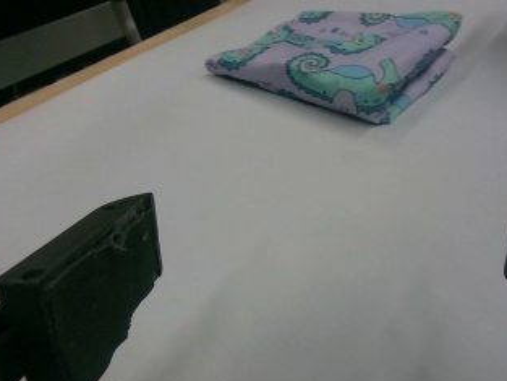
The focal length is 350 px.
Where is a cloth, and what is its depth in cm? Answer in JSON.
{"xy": [345, 52], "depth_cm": 30.1}
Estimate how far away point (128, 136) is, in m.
0.31
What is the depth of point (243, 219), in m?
0.22
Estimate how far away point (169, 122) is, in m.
0.32
